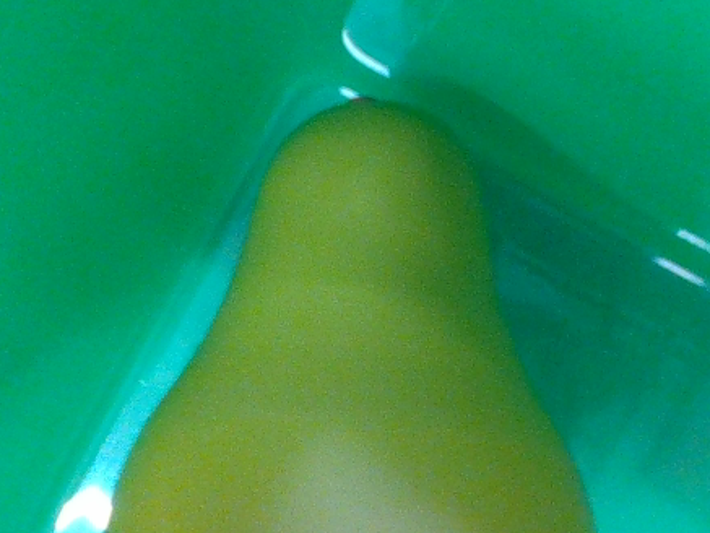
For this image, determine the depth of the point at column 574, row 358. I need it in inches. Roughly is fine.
8in

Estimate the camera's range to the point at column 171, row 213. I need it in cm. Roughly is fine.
18cm

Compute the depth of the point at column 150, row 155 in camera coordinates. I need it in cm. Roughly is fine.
16cm

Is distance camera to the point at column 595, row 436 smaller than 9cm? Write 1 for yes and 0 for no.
0

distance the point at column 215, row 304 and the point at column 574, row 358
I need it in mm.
72mm

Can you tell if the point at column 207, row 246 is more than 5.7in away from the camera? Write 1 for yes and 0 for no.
1

